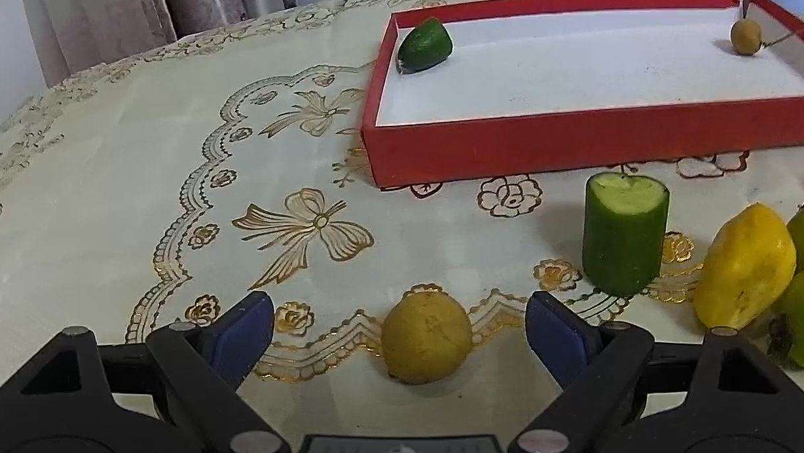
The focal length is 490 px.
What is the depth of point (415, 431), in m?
0.141
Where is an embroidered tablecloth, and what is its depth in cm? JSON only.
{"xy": [143, 172], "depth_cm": 30.7}
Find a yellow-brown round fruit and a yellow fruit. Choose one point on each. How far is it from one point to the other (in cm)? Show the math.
Yellow-brown round fruit: at (426, 339), depth ≈ 14.5 cm
Yellow fruit: at (745, 266), depth ≈ 13.0 cm
Difference in the image plane ≈ 10.7 cm
Depth difference = 14.5 - 13.0 = 1.5 cm
Straight-line distance = sqrt(difference in the image plane^2 + depth difference^2) = sqrt(10.7^2 + 1.5^2) = 10.8 cm
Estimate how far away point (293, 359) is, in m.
0.171
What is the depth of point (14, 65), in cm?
69.8
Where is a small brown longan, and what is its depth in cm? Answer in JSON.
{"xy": [745, 33], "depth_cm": 28.7}
